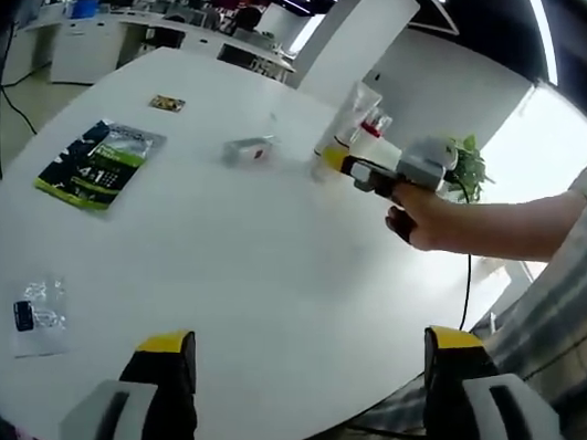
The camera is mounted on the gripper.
**In this image, which is closer: the spot at 310,273 or the table seen at 263,278?**
The table seen at 263,278 is nearer.

**Estimate the distance between the camera and the spot at 341,355. (Unit: inches)**
Close to 7.4 inches.

**Report the depth value at the spot at 411,70. (Unit: inches)**
Close to 95.5 inches.

**What's the camera depth reading for the spot at 348,132? (Unit: inches)**
Somewhere near 14.4 inches.

**Compute the depth of the spot at 293,31 in camera coordinates. (Unit: inches)**
173.8 inches, roughly.

**Say which is nearer to the lens: the spot at 171,286 or the spot at 373,149.**
The spot at 171,286 is closer.

